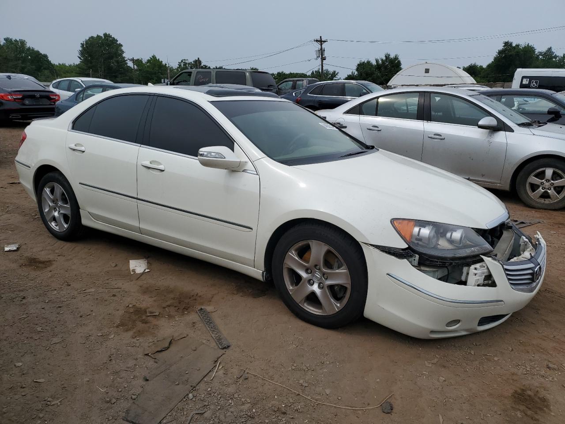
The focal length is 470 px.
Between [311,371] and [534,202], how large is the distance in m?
4.83

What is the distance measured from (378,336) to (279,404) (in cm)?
92

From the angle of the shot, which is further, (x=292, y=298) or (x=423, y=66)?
(x=423, y=66)

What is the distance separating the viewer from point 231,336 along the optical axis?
123 inches

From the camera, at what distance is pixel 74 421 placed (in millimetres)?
2352

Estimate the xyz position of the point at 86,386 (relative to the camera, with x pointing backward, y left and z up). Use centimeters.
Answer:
(-261, 109, -97)

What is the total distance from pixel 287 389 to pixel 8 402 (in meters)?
1.47

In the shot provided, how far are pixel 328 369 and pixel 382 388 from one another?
329 millimetres

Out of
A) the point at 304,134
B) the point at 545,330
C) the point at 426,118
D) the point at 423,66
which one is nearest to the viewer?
the point at 545,330

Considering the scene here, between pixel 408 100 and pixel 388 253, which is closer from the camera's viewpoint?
pixel 388 253

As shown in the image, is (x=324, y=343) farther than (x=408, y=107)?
No

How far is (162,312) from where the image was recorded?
136 inches

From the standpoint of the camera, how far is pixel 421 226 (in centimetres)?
283

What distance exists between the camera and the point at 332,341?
3.04 m

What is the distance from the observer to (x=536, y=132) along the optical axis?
628 cm

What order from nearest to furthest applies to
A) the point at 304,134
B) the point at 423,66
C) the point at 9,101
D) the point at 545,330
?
the point at 545,330
the point at 304,134
the point at 9,101
the point at 423,66

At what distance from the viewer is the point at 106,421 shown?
2.36 m

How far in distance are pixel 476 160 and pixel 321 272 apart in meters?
4.27

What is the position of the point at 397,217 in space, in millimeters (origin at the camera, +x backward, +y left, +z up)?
(-2867, -704, -31)

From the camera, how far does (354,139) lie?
4.38m

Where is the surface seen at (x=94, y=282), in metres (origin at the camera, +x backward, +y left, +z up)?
(-3.92, 1.57, -0.58)

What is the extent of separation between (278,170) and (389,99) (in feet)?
15.0

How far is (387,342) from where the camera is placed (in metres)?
3.06
